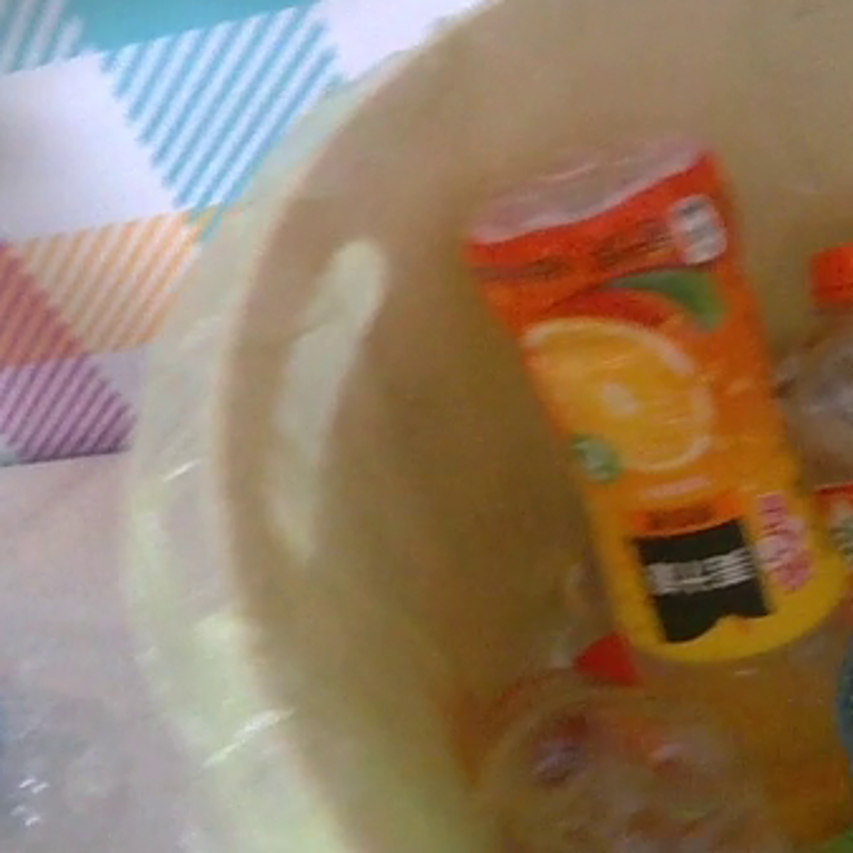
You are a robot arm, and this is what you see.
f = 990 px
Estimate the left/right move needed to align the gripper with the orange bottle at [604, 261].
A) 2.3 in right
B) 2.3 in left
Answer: A
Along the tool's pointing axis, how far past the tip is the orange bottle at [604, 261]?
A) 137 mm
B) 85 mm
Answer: A
